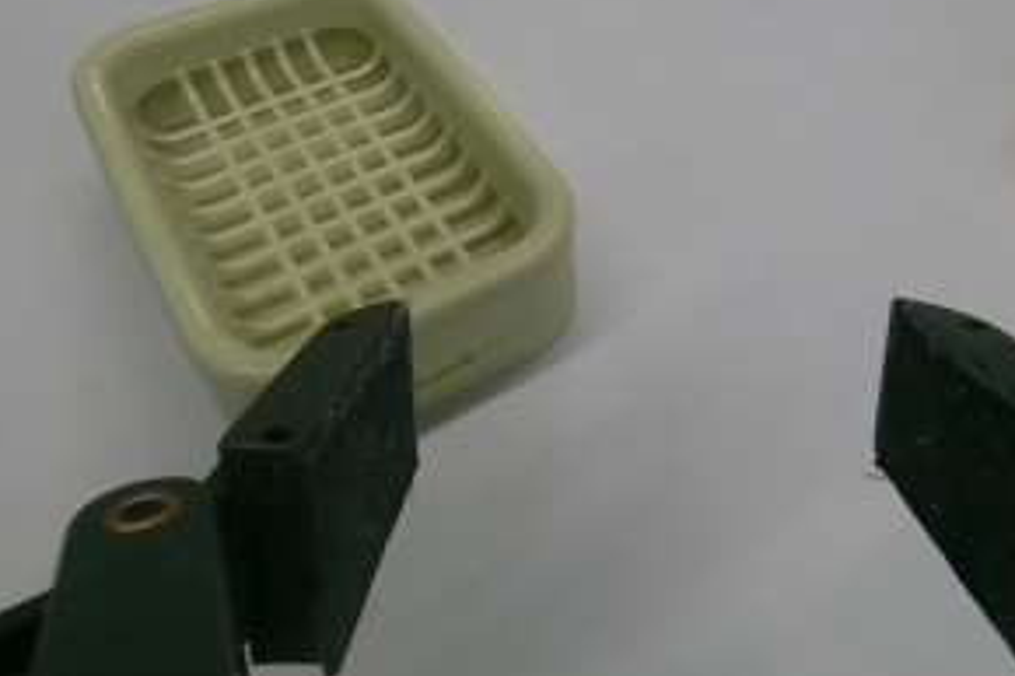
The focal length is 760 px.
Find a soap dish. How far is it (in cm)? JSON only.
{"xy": [334, 180], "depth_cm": 19.0}
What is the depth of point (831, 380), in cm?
17.8
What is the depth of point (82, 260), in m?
0.188
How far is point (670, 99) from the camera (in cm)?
23.4
